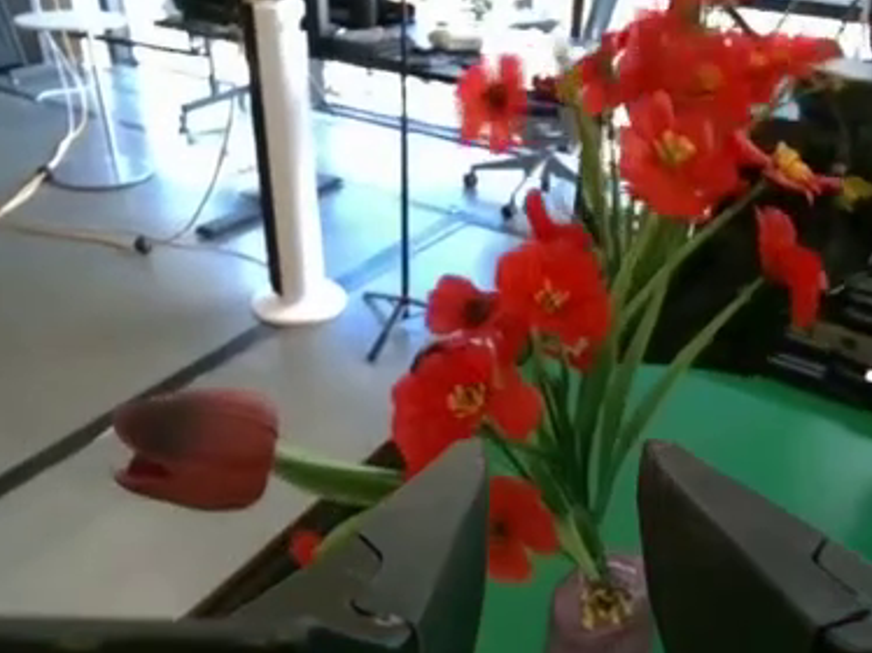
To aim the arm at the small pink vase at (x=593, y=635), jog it 1.4 inches to the right and 7.9 inches down.
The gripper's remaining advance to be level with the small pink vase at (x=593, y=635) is 7.8 inches.
